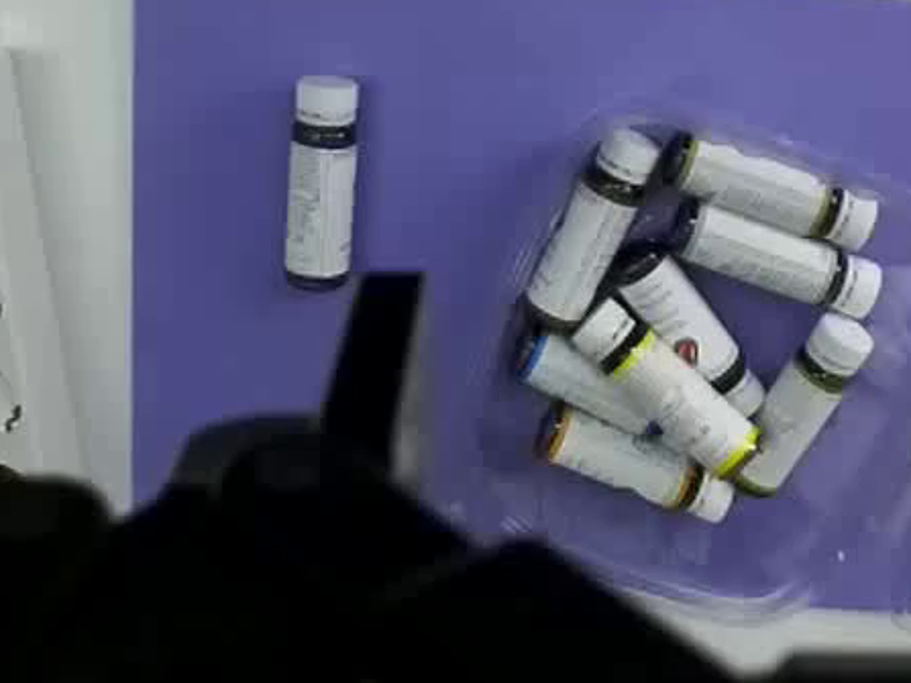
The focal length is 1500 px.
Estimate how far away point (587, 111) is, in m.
0.558
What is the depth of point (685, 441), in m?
0.554
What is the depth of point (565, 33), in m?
0.549
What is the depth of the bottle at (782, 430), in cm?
60.0
